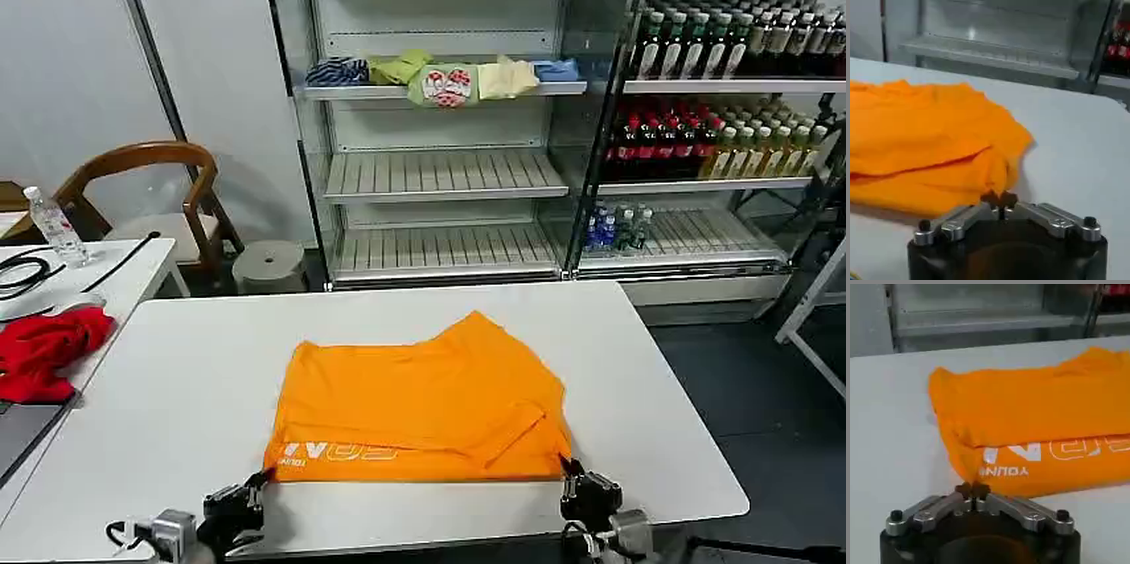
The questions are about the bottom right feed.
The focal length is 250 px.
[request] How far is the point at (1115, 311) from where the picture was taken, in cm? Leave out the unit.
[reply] 147.3
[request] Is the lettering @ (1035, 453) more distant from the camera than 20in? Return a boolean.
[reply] False
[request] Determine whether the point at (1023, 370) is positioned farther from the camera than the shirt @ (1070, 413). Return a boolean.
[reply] True
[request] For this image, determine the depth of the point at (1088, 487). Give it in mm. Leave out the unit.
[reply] 253
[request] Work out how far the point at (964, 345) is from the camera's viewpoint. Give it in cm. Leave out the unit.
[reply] 159.1
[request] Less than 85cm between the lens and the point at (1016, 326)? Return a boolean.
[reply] False
